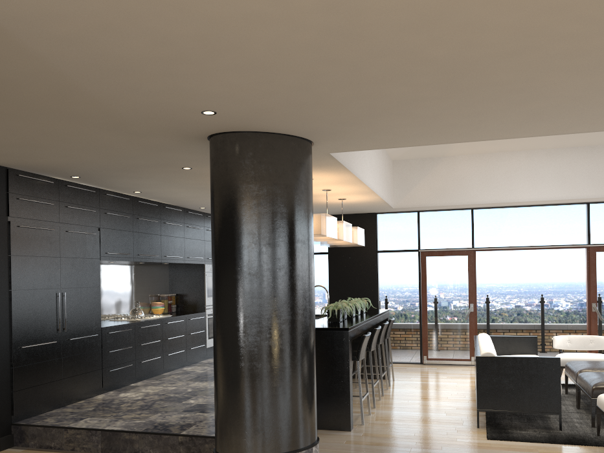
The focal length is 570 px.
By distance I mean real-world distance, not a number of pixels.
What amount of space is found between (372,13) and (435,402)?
18.3 feet

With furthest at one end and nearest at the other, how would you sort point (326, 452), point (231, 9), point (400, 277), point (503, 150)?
point (400, 277) > point (503, 150) > point (326, 452) > point (231, 9)

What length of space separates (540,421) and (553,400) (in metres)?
0.46

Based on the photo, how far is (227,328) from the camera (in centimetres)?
438

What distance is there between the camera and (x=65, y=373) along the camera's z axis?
244 inches

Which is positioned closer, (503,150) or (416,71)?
(416,71)

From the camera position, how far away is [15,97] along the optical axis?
3.58 metres

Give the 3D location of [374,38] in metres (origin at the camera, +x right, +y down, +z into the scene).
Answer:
(0.35, -0.89, 2.81)

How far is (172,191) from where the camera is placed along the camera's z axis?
749cm

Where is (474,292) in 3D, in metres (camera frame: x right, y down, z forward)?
(2.97, 1.14, 9.80)

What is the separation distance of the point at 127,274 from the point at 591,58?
282 inches

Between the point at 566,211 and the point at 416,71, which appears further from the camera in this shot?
the point at 566,211

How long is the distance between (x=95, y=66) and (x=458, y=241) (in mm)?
8009

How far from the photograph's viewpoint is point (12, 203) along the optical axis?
5676 mm

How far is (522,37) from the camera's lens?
283 centimetres

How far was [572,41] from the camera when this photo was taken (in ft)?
9.48

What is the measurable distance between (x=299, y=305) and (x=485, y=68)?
2.26 metres

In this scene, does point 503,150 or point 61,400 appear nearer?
point 61,400

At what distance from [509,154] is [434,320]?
10.0 feet

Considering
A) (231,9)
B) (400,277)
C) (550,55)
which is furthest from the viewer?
(400,277)

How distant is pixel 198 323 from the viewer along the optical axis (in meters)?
9.34

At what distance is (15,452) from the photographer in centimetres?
525

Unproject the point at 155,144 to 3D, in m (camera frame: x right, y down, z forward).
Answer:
(-1.23, -0.68, 4.87)
